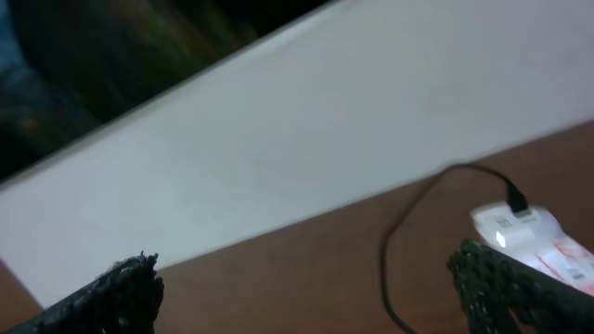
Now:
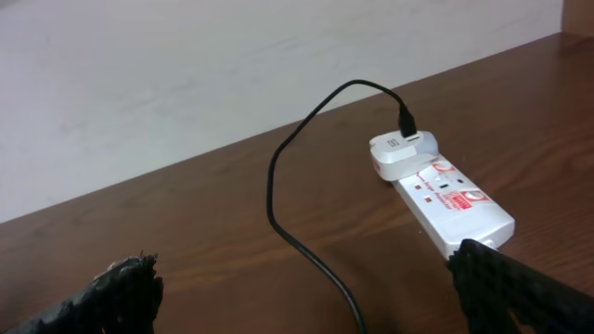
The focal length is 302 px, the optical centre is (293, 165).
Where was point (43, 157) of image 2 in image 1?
[167, 224]
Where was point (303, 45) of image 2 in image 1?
[392, 121]
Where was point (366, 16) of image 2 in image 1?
[455, 88]
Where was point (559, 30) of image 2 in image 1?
out of view
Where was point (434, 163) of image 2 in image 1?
[560, 247]
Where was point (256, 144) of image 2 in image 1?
[349, 214]
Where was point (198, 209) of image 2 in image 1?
[297, 280]
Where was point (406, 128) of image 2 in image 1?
[515, 205]
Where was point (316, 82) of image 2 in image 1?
[406, 153]
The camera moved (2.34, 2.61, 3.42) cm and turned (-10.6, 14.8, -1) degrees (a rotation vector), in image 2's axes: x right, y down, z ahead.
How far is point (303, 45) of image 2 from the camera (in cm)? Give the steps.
In image 1: (392, 121)
Lens distortion: small
Without the rotation = (392, 121) rotated by (10.6, -14.8, 1) degrees = (314, 66)
Disparity in y = 66 - 45 = 21 px
Pixels from centre = 66 - 165 = -99 px
Depth = (focal length * move down - pixels from centre * move ahead) / disparity = (302 * 2.61 - (-99) * 3.42) / 21 = (788.22 - (-338.58)) / 21 = 1126.8 / 21 = 53.7 cm
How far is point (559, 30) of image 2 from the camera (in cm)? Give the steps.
In image 1: out of view, so can't triangulate
Depth ≈ 57.7 cm
